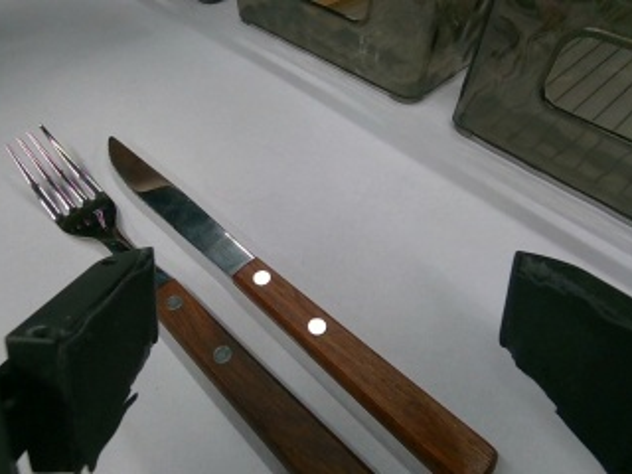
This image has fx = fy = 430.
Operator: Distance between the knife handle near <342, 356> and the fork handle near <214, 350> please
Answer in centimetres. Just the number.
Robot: 4.0
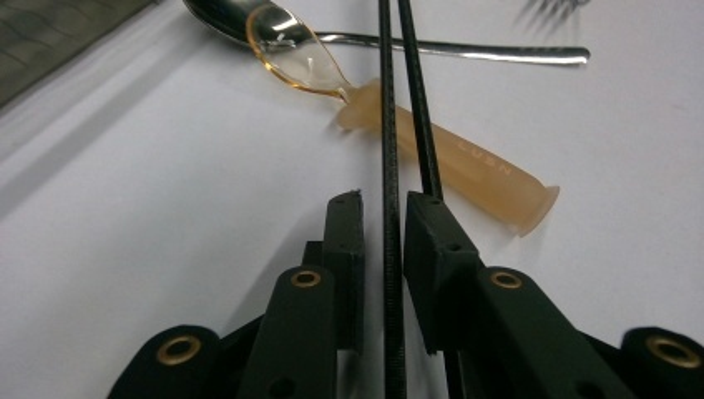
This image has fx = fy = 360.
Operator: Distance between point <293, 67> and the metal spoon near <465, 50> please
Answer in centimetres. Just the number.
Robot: 8.3
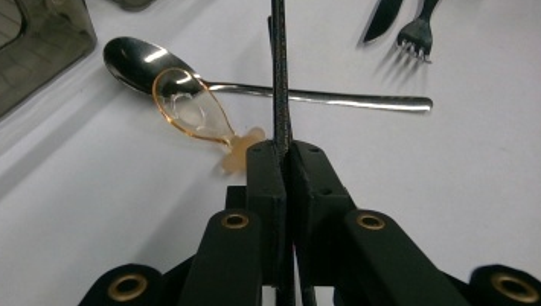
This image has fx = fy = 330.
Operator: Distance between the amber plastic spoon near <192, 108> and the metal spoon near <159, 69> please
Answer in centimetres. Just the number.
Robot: 2.6
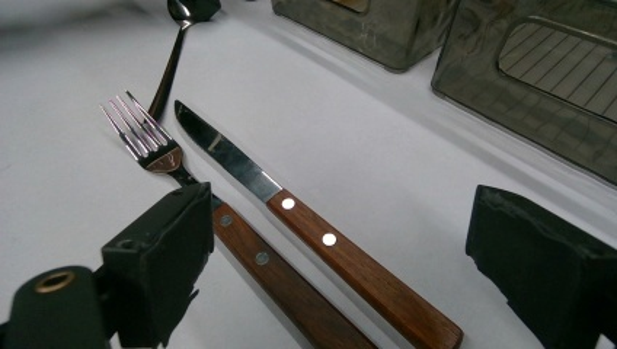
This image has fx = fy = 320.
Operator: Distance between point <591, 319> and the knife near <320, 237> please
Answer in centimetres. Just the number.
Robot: 9.3
